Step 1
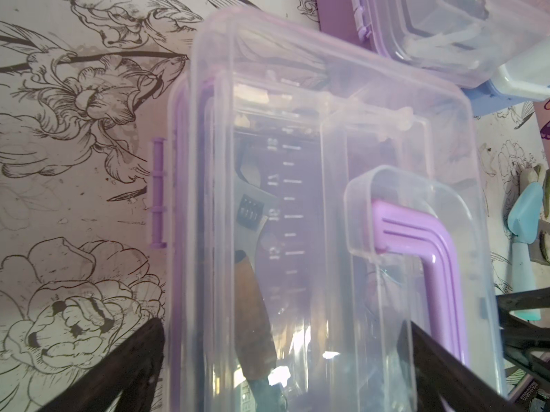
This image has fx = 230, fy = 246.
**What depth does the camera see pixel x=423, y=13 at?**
That's 15.4 cm.

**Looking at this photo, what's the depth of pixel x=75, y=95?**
That's 15.9 cm.

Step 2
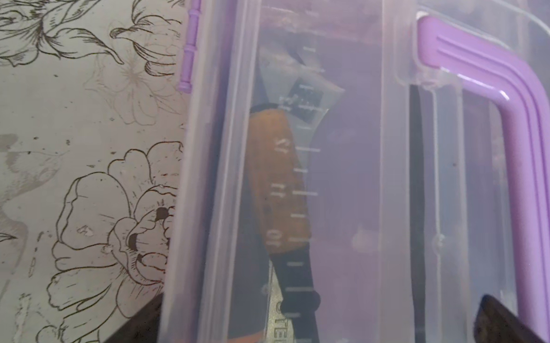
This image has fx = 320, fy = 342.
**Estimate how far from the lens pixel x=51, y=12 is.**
Pixel x=51, y=12 sits about 20.0 cm away.

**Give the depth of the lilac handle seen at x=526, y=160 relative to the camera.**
Roughly 9.1 cm.

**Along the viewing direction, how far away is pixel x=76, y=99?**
Roughly 19.8 cm from the viewpoint.

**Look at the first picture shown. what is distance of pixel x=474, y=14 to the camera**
Estimated at 15.7 cm.

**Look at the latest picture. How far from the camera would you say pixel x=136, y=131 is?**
20.0 cm or so.

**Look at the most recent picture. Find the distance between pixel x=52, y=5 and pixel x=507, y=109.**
approx 24.2 cm

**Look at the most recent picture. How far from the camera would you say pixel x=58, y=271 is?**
Pixel x=58, y=271 sits about 19.0 cm away.

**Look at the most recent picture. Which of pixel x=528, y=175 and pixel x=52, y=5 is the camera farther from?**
Pixel x=52, y=5 is farther.

